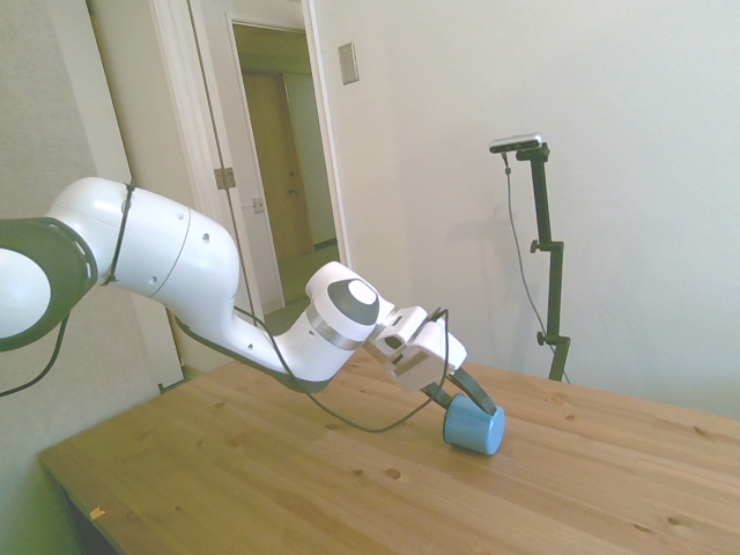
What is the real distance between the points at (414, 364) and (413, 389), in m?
0.083
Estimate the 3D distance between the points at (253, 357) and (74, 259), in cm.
27.0
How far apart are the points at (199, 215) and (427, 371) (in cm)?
40.8
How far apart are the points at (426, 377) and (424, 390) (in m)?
0.061
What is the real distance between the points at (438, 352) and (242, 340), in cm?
27.1
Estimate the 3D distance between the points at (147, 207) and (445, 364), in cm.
43.7
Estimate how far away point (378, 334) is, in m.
0.707
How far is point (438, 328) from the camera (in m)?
0.670
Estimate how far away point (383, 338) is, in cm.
69.6
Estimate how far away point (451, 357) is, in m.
0.651
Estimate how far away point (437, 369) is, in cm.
68.8
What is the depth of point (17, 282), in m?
0.348
